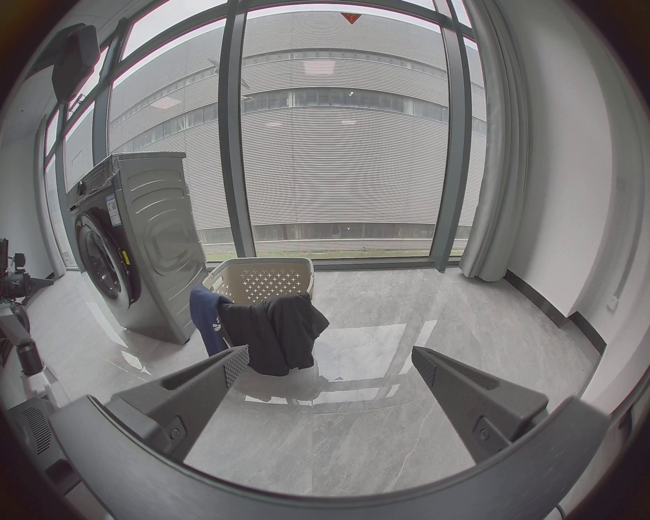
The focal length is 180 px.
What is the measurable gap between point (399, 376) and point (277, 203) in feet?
3.853

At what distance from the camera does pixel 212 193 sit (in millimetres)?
1056

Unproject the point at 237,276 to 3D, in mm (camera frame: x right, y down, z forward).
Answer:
(-375, 72, 705)

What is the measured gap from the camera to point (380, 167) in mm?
1058

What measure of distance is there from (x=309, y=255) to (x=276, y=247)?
254 mm

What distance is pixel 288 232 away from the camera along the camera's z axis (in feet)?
4.079

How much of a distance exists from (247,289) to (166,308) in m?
0.370

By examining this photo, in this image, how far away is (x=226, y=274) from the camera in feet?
2.181

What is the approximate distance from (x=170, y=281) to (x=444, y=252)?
1.665 meters

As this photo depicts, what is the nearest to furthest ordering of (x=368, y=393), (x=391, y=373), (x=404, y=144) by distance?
(x=368, y=393), (x=391, y=373), (x=404, y=144)

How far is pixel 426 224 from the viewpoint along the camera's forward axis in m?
1.249

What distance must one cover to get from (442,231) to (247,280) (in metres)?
1.340

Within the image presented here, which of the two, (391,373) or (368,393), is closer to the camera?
(368,393)

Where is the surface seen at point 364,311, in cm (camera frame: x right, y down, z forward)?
(20.9, 27.7, 90.0)

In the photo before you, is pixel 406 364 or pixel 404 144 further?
pixel 404 144

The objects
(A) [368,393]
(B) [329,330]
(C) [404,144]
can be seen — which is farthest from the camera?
(C) [404,144]

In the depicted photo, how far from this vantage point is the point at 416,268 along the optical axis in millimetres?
1296

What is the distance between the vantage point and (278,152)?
0.993 m

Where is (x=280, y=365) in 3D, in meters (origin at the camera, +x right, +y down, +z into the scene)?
(-0.144, 0.340, 0.508)

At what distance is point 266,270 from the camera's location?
2.324 ft

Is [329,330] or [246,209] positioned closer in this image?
[329,330]

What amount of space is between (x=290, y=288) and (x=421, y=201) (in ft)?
3.617

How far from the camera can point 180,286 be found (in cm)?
66.4
